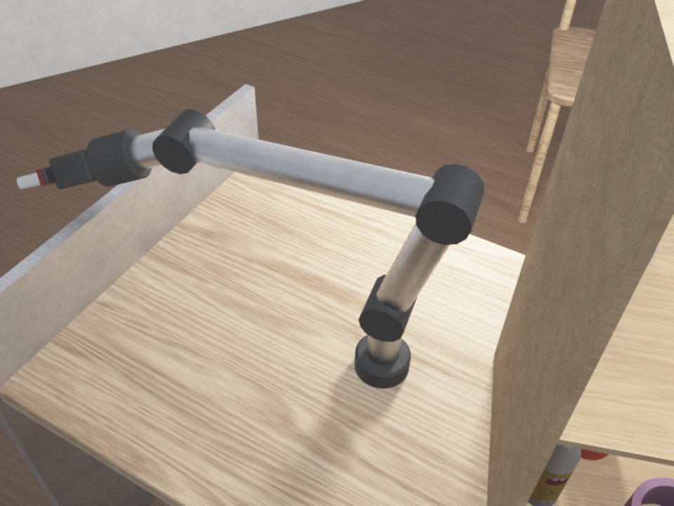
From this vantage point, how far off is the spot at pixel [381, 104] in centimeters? Around 256.8 centimetres.
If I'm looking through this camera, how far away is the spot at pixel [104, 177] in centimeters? Around 89.6 centimetres.
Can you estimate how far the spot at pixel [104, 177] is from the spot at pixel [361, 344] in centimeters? Around 41.3 centimetres.
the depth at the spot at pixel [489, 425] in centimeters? Around 89.3 centimetres.
